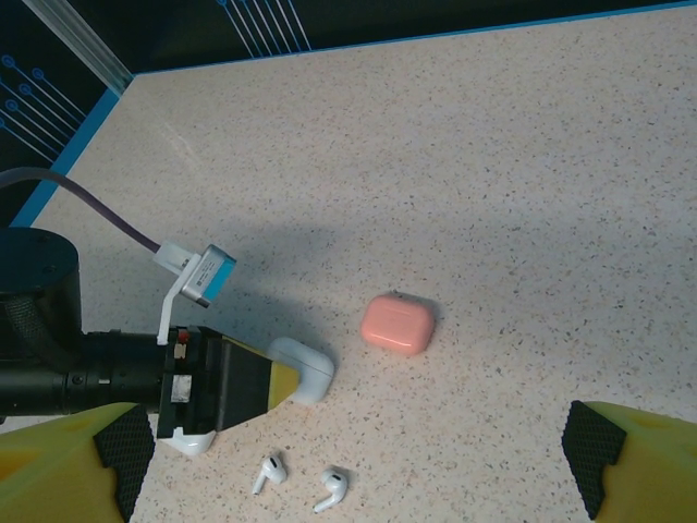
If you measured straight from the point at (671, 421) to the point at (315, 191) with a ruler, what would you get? About 43.3 centimetres.
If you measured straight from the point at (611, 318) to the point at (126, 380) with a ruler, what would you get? About 33.6 centimetres.
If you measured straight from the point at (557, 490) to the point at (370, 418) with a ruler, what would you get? About 13.7 centimetres.
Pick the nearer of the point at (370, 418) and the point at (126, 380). The point at (126, 380).
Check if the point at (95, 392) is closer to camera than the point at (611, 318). Yes.
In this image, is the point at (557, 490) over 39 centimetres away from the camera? No.
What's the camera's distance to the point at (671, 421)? About 7.7 centimetres.
